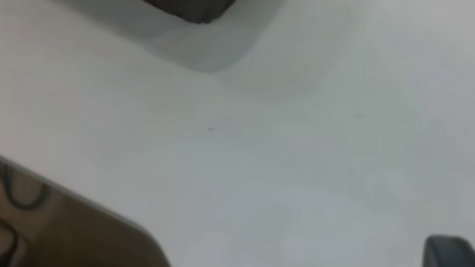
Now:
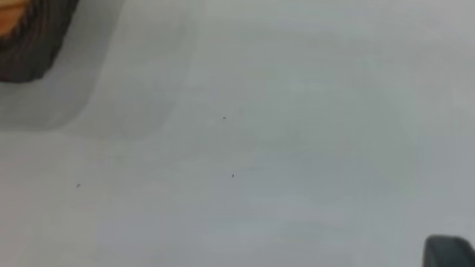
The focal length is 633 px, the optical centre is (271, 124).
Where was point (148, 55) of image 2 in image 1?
[309, 34]
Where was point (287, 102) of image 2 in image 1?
[426, 120]
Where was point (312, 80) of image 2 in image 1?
[457, 107]
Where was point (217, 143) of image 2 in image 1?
[347, 135]
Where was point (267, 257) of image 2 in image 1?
[361, 257]
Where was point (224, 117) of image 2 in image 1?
[361, 113]
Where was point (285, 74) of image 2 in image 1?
[432, 93]
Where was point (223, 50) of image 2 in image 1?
[380, 51]
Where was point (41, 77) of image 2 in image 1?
[208, 23]
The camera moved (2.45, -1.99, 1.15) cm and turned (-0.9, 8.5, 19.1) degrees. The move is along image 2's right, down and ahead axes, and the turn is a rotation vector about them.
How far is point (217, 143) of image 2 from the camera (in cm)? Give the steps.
Same point in image 1: (347, 135)
Lens distortion: small
Without the rotation = (347, 135) rotated by (0.9, -8.5, -19.1) degrees = (252, 115)
Shift in x = 252 - 217 = 35 px
Pixels from centre = 252 - 271 = -19 px
Depth = (focal length · move right - pixels from centre · move ahead) / shift = (633 · 2.45 - (-19) · 1.15) / 35 = (1550.85 - (-21.85)) / 35 = 1572.7 / 35 = 44.9 cm
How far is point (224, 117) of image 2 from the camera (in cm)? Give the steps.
Same point in image 1: (361, 113)
Lens distortion: small
Without the rotation = (361, 113) rotated by (0.9, -8.5, -19.1) degrees = (258, 90)
Shift in x = 258 - 224 = 34 px
Pixels from centre = 258 - 271 = -13 px
Depth = (focal length · move right - pixels from centre · move ahead) / shift = (633 · 2.45 - (-13) · 1.15) / 34 = (1550.85 - (-14.95)) / 34 = 1565.8 / 34 = 46.1 cm
